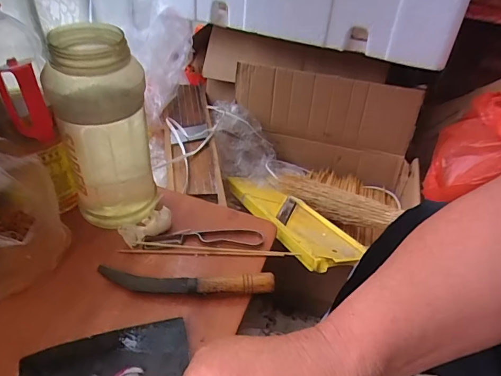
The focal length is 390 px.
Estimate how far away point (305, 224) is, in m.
0.669
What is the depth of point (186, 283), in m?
0.475
